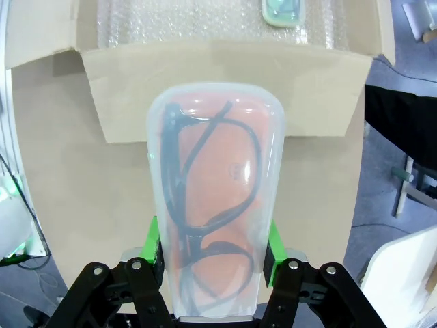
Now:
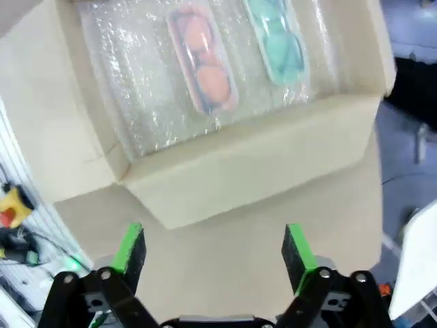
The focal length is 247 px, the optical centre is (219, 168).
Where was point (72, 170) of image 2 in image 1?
[42, 29]
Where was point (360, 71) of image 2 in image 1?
[358, 37]
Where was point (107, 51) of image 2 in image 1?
out of view
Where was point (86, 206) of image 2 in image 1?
[40, 99]
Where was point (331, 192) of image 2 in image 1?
[302, 168]
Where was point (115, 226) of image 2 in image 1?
[59, 129]
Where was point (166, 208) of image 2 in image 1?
[113, 101]
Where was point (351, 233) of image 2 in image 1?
[315, 231]
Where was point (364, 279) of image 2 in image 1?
on the gripper
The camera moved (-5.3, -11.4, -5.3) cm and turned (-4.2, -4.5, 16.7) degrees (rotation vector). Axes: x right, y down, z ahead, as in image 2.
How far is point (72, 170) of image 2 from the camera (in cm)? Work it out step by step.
Same point in image 1: (42, 29)
Lens distortion: too large to triangulate
Estimated depth ≈ 25.9 cm
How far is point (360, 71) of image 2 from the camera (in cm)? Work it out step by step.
Same point in image 1: (358, 37)
Lens distortion: too large to triangulate
Estimated depth ≈ 29.6 cm
